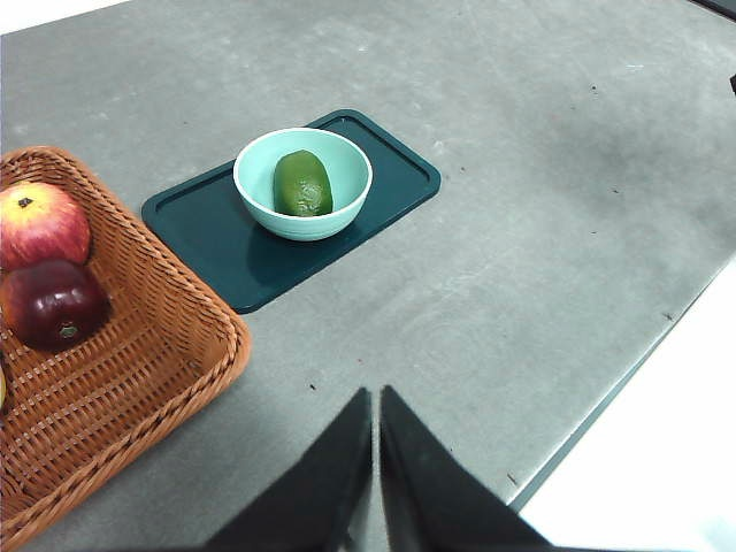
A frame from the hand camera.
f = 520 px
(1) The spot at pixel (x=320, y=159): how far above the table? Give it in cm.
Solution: 4.2 cm
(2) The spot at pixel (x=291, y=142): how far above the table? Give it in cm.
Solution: 5.1 cm
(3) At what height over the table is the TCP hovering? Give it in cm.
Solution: 25.6 cm
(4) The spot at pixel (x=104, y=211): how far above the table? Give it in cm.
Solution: 5.8 cm
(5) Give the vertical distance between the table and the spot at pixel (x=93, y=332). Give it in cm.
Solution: 1.8 cm
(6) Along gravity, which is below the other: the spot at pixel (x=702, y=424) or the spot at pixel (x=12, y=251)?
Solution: The spot at pixel (x=702, y=424)
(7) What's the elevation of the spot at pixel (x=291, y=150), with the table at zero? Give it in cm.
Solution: 4.5 cm
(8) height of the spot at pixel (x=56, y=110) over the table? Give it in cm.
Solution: 0.0 cm
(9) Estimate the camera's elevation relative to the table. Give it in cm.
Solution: 37.2 cm
